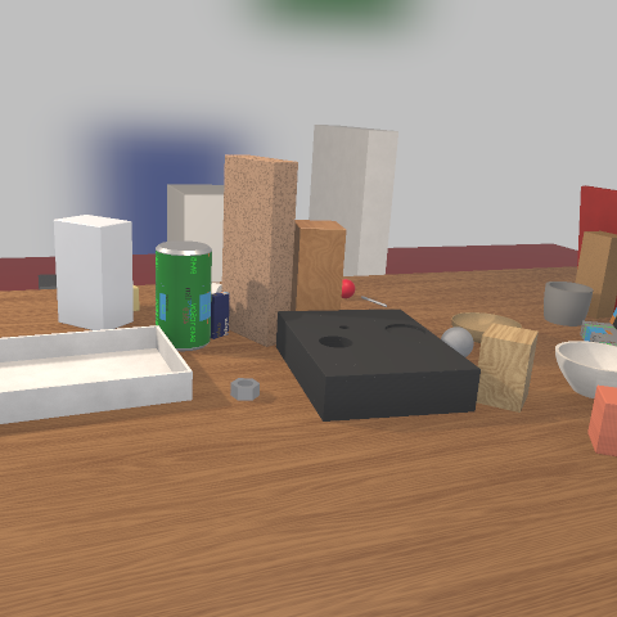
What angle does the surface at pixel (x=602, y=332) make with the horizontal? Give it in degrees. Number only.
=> 1
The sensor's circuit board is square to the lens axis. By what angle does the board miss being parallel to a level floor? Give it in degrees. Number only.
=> 74
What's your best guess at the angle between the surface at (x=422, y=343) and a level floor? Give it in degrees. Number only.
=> 2
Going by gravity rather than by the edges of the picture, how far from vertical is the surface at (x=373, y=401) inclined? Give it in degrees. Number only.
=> 0
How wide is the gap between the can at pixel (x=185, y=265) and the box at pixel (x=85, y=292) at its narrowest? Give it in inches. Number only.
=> 3
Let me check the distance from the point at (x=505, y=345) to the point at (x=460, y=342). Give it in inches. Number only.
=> 5
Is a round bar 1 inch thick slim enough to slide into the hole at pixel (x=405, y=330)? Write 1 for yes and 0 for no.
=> 1
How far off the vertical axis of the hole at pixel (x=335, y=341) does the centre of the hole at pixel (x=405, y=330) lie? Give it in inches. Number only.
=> 4
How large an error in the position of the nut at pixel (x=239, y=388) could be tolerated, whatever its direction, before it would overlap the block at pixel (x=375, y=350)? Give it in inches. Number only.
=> 2
